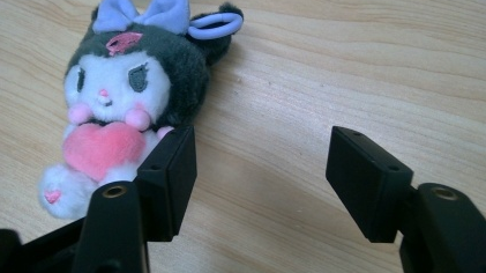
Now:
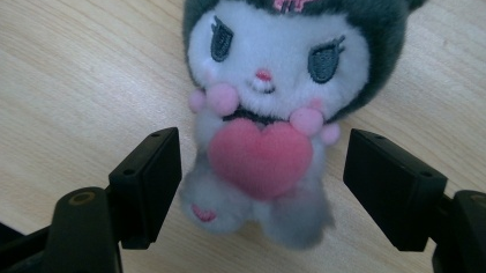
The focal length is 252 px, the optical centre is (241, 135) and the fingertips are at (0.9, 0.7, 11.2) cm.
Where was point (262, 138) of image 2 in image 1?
[98, 130]
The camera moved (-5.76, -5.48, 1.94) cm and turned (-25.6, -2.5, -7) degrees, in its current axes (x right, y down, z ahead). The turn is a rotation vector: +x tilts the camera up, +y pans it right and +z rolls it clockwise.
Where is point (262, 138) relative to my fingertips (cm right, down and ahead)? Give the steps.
Same point in image 1: (98, 130)
Lens distortion: small
With the camera's turn undone = (98, 130) rotated by (25.6, 2.5, 7) degrees = (103, -10)
Parallax in x = 103 - 262 = -159 px
Pixels from centre = 103 - 241 = -138 px
Depth = (focal length · move right - pixels from centre · move ahead) / parallax = (252 · (-5.76) - (-138) · 1.94) / (-159) = (-1451.52 - (-267.72)) / (-159) = -1183.8 / (-159) = 7.4 cm
Right of the camera = (x - centre x) · depth / focal length = (262 - 241) · 7.4 / 252 = 0.6 cm
Down from the camera = (y - centre y) · depth / focal length = (138 - 135) · 7.4 / 252 = 0.1 cm
Offset = (right, down, depth) - fingertips = (0.6, 0.1, 7.4) - (0.9, 0.7, 11.2) = (-0.3, -0.6, -3.8) cm
Would closing now pinch that exact spot? maybe
